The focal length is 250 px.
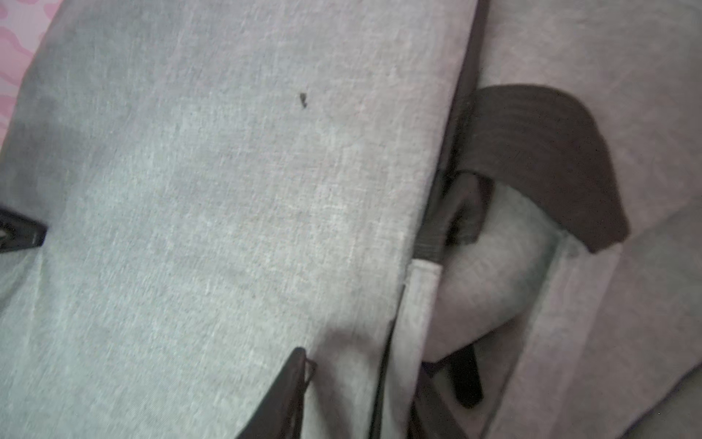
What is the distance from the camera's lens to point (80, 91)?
15.5 centimetres

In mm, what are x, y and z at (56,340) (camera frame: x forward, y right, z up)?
(132, -157, -60)

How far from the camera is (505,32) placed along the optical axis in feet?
0.305

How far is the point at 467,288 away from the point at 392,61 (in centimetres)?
8.7

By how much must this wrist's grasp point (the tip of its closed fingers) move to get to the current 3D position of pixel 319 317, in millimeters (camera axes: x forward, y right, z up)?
(1, -12, 15)

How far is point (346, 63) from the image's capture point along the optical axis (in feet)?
0.345

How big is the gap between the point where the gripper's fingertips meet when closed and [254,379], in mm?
41

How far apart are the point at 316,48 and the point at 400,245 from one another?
0.090m

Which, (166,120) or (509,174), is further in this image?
(166,120)

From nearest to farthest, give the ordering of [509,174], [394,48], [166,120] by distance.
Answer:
[509,174]
[394,48]
[166,120]

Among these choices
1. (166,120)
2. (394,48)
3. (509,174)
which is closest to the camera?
(509,174)

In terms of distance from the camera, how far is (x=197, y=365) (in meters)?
0.109

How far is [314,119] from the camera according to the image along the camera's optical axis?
0.106 m

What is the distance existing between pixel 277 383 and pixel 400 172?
0.248 feet

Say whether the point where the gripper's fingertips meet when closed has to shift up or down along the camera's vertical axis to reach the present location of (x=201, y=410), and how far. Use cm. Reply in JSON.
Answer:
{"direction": "down", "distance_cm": 2.5}

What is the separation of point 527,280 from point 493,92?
64 mm

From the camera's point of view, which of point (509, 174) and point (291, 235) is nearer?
point (509, 174)

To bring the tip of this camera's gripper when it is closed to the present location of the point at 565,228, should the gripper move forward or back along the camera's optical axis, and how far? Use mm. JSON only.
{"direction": "back", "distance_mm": 20}

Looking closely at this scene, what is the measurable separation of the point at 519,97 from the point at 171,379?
176 millimetres

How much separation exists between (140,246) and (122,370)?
0.057 metres

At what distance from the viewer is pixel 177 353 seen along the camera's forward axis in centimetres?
11.3

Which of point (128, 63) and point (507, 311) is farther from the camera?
point (128, 63)

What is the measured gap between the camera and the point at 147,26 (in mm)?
148

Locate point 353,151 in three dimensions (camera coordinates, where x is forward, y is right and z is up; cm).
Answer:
(9.8, 0.2, 2.6)

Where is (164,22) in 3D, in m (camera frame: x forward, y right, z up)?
(0.145, -0.109, 0.109)

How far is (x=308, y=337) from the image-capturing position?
9.7cm

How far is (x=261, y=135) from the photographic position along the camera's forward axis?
115 millimetres
